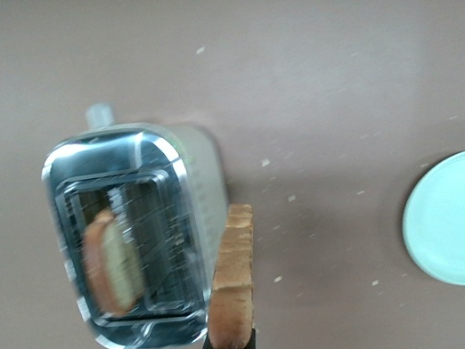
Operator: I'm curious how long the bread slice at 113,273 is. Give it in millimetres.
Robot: 107 mm
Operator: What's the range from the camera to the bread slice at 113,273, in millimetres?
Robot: 333 mm
